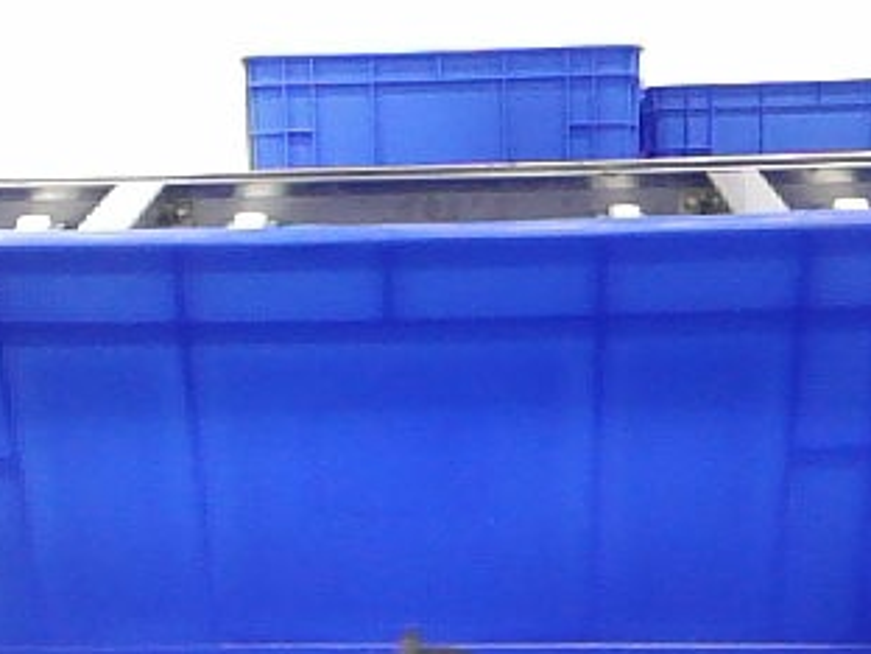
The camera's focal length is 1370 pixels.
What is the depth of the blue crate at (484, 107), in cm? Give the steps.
Real size ≈ 42.4 cm
Edge pixels: (250, 113), (638, 101)
Apparent size = √((638 − 250)² + (113 − 101)²) = 388 px
Depth = focal length × real size / apparent size = 1370 × 42.4 / 388 = 149.7 cm
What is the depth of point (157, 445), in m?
0.48
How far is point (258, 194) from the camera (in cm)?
114.0
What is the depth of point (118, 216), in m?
1.06
